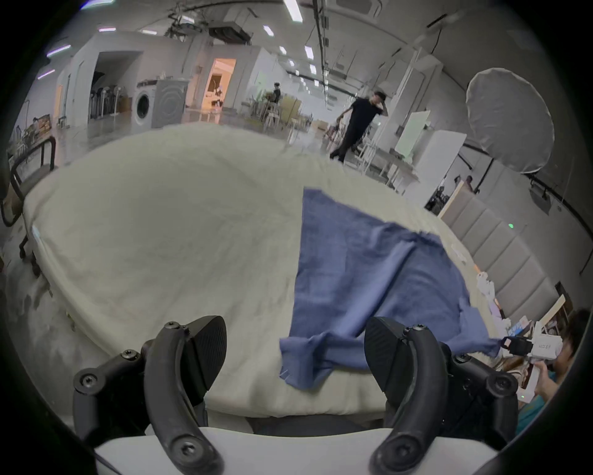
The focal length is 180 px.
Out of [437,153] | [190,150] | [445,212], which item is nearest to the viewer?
[190,150]

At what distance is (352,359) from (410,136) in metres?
4.734

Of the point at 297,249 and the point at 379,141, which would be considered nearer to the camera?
the point at 297,249

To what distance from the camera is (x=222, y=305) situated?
178 millimetres

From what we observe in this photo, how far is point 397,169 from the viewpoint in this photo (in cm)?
369.7

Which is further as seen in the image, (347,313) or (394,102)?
(394,102)

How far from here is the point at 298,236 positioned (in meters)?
0.309

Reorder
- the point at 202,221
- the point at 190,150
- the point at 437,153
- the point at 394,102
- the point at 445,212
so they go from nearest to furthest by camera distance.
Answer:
the point at 202,221
the point at 190,150
the point at 445,212
the point at 437,153
the point at 394,102

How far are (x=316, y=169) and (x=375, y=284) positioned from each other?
0.549m

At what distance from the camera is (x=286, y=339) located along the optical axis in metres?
0.166

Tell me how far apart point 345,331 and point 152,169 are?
20.38 inches

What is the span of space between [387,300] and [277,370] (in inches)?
8.17

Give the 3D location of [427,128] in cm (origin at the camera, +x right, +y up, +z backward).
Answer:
(307.1, 257.1, -284.8)

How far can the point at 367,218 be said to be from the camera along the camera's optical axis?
47.5cm

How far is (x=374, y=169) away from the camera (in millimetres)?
5026

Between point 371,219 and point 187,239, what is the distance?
457mm

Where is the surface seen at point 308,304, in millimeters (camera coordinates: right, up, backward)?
(14, -85, -215)

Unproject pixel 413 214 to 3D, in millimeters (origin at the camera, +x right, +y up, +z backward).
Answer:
(619, 128, -800)

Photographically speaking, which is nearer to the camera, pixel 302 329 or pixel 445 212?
pixel 302 329

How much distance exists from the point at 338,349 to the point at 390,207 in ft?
2.281

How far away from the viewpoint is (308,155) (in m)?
0.856

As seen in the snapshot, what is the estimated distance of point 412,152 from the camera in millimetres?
3094

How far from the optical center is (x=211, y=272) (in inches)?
7.90
